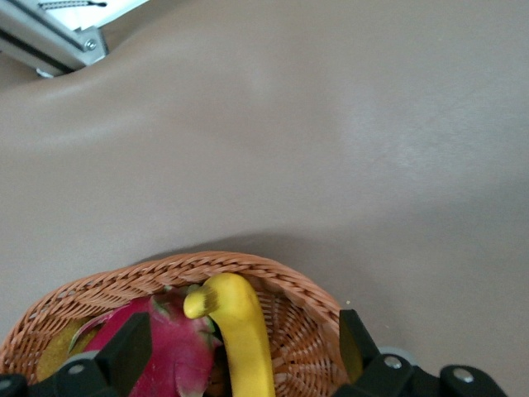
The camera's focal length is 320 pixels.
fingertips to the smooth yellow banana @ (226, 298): 65 mm
